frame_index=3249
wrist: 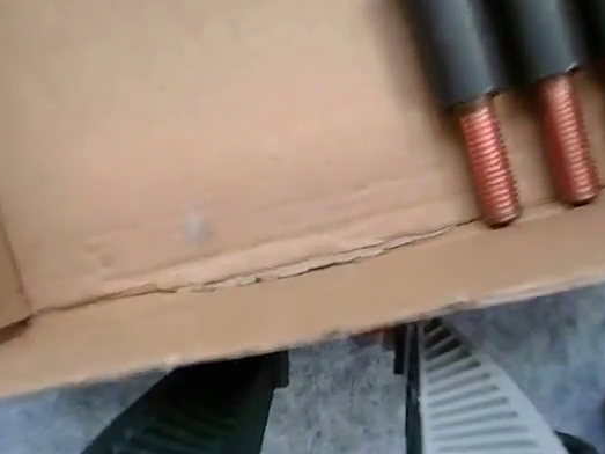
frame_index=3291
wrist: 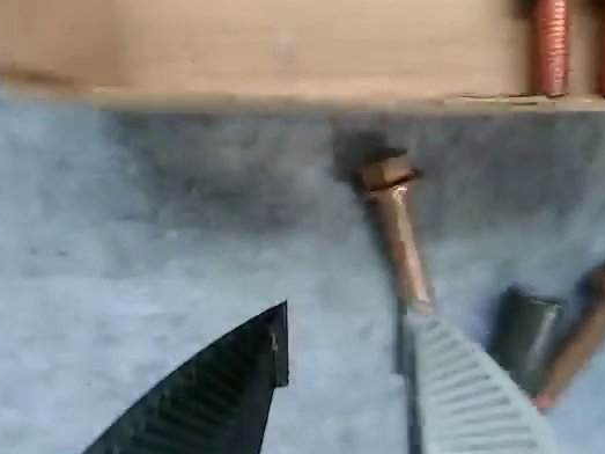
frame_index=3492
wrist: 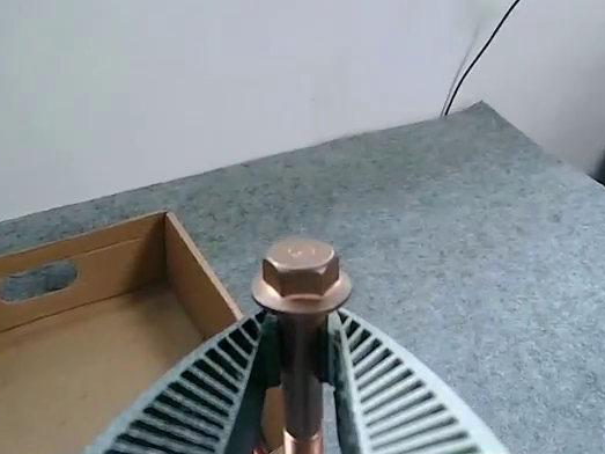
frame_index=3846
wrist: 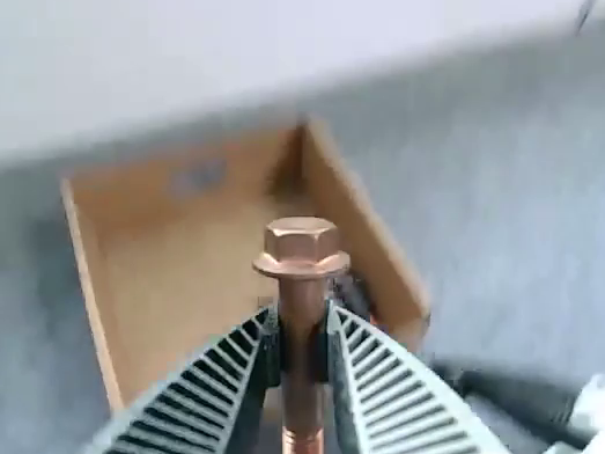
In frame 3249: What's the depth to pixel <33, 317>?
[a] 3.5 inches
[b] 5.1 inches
b
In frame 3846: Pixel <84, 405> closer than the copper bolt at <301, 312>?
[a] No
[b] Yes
a
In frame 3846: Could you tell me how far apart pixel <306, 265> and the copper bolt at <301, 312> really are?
0.4 inches.
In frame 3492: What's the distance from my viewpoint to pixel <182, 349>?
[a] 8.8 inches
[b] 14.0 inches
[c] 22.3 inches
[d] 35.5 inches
b
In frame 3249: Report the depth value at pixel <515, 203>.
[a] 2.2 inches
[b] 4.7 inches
b
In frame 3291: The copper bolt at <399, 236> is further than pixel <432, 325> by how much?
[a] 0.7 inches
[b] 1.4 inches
b
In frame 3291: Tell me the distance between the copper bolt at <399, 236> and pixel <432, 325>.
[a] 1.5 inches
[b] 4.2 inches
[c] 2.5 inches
a
